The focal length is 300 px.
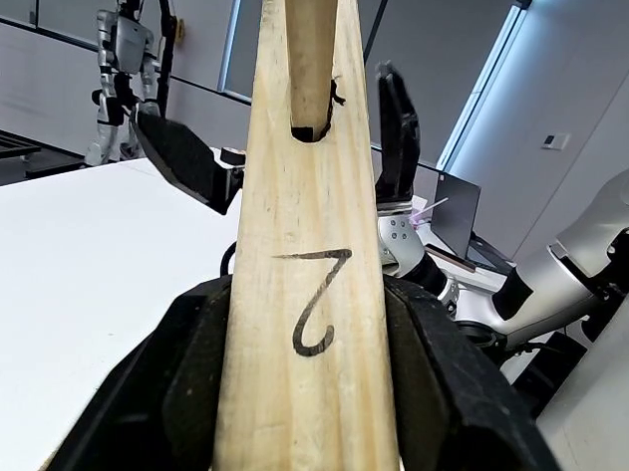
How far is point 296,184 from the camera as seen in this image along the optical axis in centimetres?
9.4

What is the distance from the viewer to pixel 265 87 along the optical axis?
11.4 cm

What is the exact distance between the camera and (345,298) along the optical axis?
78mm

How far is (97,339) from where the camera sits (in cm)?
29.4

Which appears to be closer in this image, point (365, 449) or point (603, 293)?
point (365, 449)

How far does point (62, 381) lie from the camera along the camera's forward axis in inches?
9.62

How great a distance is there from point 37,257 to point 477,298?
1.717ft

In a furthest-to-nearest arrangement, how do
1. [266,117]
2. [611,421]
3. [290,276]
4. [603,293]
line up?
1. [603,293]
2. [611,421]
3. [266,117]
4. [290,276]

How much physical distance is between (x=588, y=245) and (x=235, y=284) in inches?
12.73

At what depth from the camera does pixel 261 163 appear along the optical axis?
9.8cm

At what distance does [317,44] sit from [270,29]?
0.054m

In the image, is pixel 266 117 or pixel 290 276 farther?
pixel 266 117

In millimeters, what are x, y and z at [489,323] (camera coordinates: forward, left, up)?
(309, -182, -91)

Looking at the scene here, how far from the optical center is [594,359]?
204 millimetres

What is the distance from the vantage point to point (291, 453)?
0.064 metres

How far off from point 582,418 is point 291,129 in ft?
0.829

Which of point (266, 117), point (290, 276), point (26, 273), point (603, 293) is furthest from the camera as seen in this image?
point (26, 273)

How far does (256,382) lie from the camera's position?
0.228ft

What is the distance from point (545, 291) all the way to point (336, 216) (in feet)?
0.970

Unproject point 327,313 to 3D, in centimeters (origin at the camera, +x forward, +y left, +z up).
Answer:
(7.7, -0.3, -2.0)

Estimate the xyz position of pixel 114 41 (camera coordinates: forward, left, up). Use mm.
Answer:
(1605, 1016, 984)

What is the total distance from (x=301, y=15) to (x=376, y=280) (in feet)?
0.229

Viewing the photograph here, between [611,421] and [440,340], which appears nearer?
[440,340]
